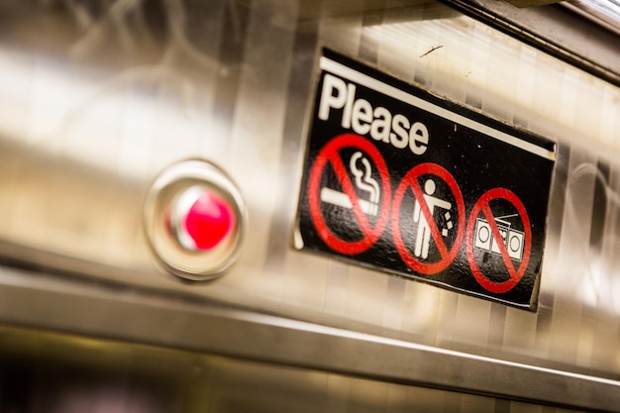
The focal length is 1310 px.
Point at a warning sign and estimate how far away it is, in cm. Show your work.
Position in the image: (422, 186)
Endpoints: (311, 121), (541, 256)
Span in the image = √((541 − 311)² + (256 − 121)²) = 267 px
Actual span ≈ 14.7 cm
Depth = focal length × actual span / span in the image = 1310 × 14.7 / 267 = 72.1 cm
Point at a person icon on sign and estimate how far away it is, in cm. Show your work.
Position in the image: (422, 219)
Endpoints: (420, 257), (433, 181)
Span in the image = √((433 − 420)² + (257 − 181)²) = 77 px
Actual span ≈ 4.2 cm
Depth = focal length × actual span / span in the image = 1310 × 4.2 / 77 = 71.5 cm
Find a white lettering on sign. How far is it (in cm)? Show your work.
Position in the image: (370, 117)
Endpoints: (321, 91), (427, 147)
Span in the image = √((427 − 321)² + (147 − 91)²) = 120 px
Actual span ≈ 6.4 cm
Depth = focal length × actual span / span in the image = 1310 × 6.4 / 120 = 69.9 cm
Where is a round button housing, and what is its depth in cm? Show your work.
Position in the image: (194, 220)
Endpoints: (190, 160), (199, 279)
Span in the image = √((199 − 190)² + (279 − 160)²) = 119 px
Actual span ≈ 5.8 cm
Depth = focal length × actual span / span in the image = 1310 × 5.8 / 119 = 63.8 cm
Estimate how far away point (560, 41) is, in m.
0.785
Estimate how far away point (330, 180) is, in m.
0.683
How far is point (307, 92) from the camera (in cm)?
67.7
